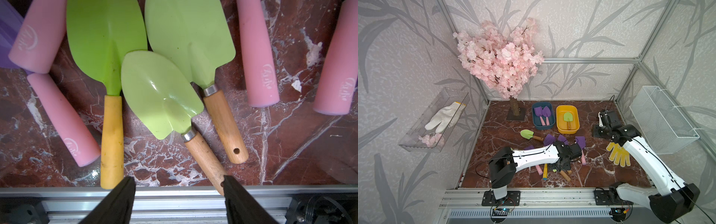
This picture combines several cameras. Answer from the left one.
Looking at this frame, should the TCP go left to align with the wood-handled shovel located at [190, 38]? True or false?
false
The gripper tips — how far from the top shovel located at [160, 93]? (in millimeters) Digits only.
88
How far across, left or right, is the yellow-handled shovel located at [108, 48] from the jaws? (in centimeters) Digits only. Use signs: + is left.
7.2
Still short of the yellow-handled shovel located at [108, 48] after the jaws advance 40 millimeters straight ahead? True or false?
true
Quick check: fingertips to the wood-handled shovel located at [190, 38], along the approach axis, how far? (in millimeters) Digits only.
84
